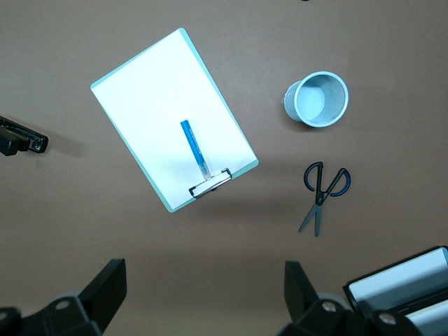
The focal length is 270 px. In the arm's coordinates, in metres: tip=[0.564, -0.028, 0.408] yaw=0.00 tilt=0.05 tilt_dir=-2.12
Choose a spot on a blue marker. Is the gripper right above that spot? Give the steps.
Blue marker: at (185, 125)
Going straight down, the gripper lands at: (223, 167)
Gap right in the image ≈ -0.074 m
Gap up in the image ≈ 0.086 m
Image right, in the arm's axes = (cos(yaw), sin(yaw)) = (cos(0.00), sin(0.00)) = (1.000, 0.000)
Image up, in the arm's axes = (-sin(yaw), cos(yaw)) = (0.000, 1.000)
Move = gap right × image right + gap up × image up = -0.074 × (1.000, 0.000) + 0.086 × (0.000, 1.000) = (-0.074, 0.086) m
New position = tip + move = (0.564, -0.028) + (-0.074, 0.086) = (0.490, 0.058) m
Length of the move = √((-0.074)² + 0.086²) = 0.113 m
Lined up (within 0.02 m)? 0.113 ≥ 0.02, so no
